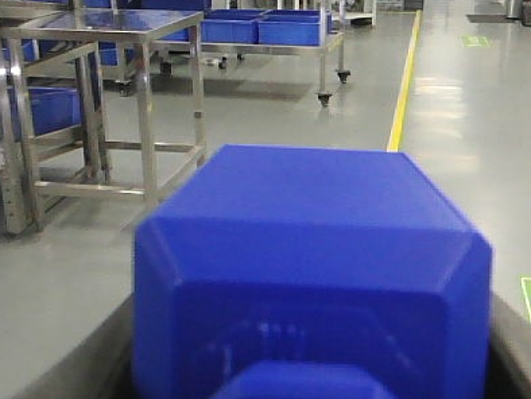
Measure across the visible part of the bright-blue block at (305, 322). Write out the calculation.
Actual size ≈ 4.6 cm
Endpoints: (134, 321), (488, 325)
Size in the image = sqrt((488 - 134)^2 + (325 - 321)^2) = 354 px
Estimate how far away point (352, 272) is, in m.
0.077
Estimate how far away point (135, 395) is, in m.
0.086
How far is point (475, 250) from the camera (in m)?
0.084
